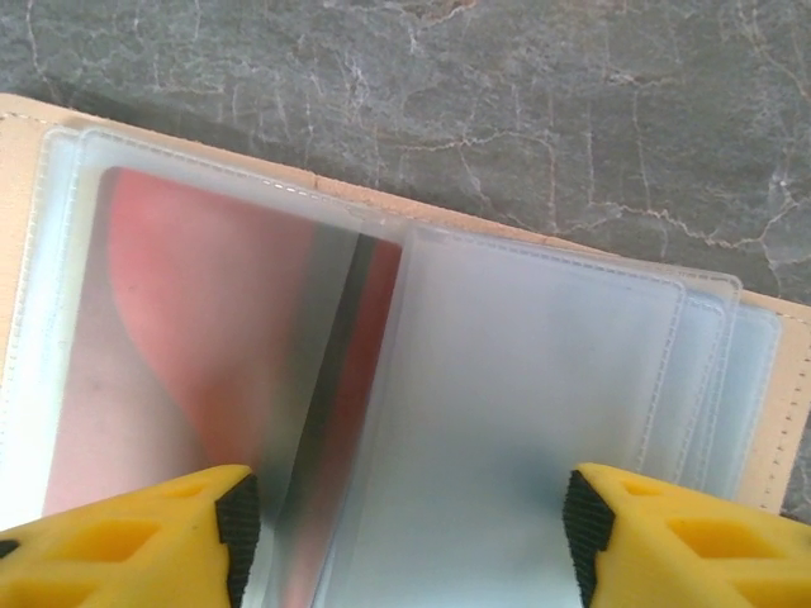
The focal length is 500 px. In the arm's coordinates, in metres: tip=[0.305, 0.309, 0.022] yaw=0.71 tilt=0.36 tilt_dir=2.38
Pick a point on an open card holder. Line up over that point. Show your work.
Open card holder: at (779, 405)
Spot straight below the gripper: (412, 486)
Offset right in the picture ~ 0.071 m
Offset up in the picture ~ 0.015 m
Picture right, in the arm's axes = (cos(yaw), sin(yaw)) = (cos(0.71), sin(0.71)) = (0.758, 0.652)
Picture up, in the arm's axes = (-sin(yaw), cos(yaw)) = (-0.652, 0.758)
Move = offset right * picture right + offset up * picture up = 0.071 * (0.758, 0.652) + 0.015 * (-0.652, 0.758) = (0.044, 0.058) m
Goal = tip + move = (0.305, 0.309) + (0.044, 0.058) = (0.349, 0.367) m
Distance to move = sqrt(0.044**2 + 0.058**2) = 0.073 m
Lined up to begin with (within 0.02 m)? 0.073 >= 0.02, so no
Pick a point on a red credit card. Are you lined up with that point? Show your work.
Red credit card: at (191, 329)
Spot straight below the gripper: (412, 486)
Offset right in the picture ~ -0.041 m
Offset up in the picture ~ 0.030 m
Picture right, in the arm's axes = (cos(yaw), sin(yaw)) = (cos(0.71), sin(0.71)) = (0.758, 0.652)
Picture up, in the arm's axes = (-sin(yaw), cos(yaw)) = (-0.652, 0.758)
Move = offset right * picture right + offset up * picture up = -0.041 * (0.758, 0.652) + 0.030 * (-0.652, 0.758) = (-0.051, -0.004) m
Goal = tip + move = (0.305, 0.309) + (-0.051, -0.004) = (0.254, 0.305) m
Distance to move = sqrt((-0.051)**2 + (-0.004)**2) = 0.051 m
Lined up (within 0.02 m)? 0.051 >= 0.02, so no
